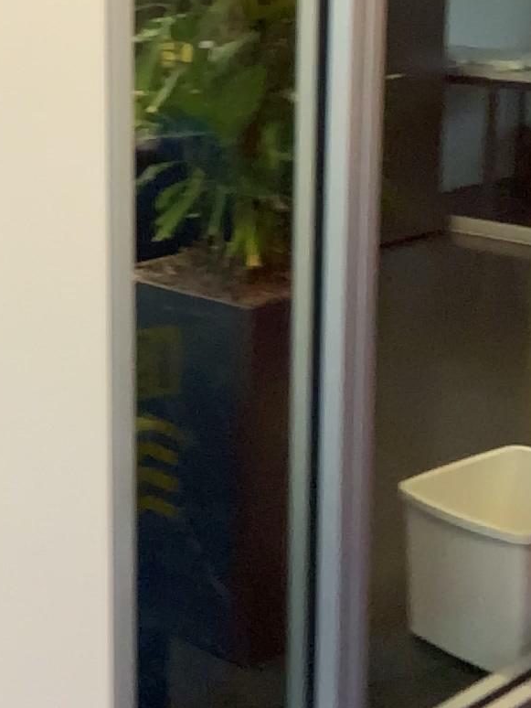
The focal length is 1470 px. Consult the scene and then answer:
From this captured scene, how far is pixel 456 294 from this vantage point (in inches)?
109

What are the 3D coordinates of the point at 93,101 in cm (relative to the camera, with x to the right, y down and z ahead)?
(-19, -29, 164)

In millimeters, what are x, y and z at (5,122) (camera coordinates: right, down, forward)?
(-282, -250, 1559)

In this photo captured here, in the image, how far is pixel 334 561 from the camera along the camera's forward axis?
86.8 inches

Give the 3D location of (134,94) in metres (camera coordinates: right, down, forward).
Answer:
(-0.22, -0.44, 2.49)

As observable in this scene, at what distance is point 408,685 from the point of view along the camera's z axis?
2795 millimetres

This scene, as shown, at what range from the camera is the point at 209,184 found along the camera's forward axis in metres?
2.69

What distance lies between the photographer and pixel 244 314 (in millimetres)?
2739

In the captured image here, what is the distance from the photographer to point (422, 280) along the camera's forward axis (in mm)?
2721

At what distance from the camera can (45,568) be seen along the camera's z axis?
176 centimetres

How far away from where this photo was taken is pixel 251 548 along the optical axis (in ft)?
9.13

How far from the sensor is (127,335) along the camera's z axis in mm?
2106
